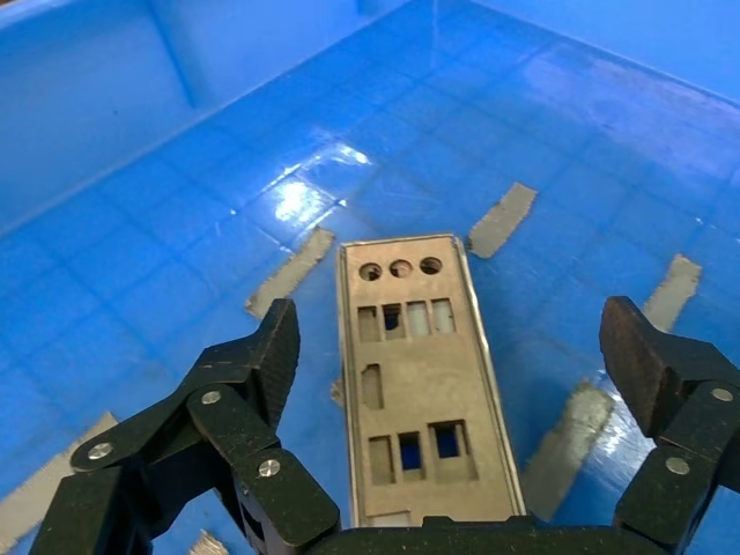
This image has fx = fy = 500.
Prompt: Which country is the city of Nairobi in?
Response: Kenya

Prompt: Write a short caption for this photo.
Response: A flat tan panel with cut-out holes lies between black gripper fingers on a shiny blue surface.

Prompt: From the camera's point of view, is the point at [539, 445] more than 4 inches away?
Response: yes

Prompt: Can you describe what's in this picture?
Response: A black two-fingered gripper is open over a tan rectangular panel with round and rectangular openings, which sits on a glossy blue surface with strips of grey tape around it.

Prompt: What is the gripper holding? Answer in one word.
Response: Nothing

Prompt: Which sits closer to the camera, the point at [327, 515] or the point at [441, 451], in this frame?
Response: the point at [327, 515]

Prompt: How far is the point at [421, 383] located from the point at [413, 446] in inches?
Response: 0.7 inches

